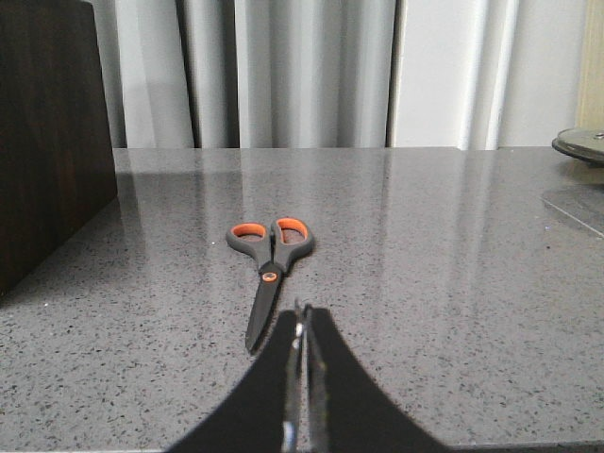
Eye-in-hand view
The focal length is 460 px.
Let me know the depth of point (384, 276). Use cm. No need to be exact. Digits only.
37
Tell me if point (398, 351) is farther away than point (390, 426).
Yep
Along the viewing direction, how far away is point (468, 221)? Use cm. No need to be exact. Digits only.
48
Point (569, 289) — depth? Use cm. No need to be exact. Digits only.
35
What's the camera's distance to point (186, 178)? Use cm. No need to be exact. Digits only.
62
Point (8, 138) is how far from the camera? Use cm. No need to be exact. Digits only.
33
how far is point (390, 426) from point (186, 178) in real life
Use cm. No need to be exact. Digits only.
59
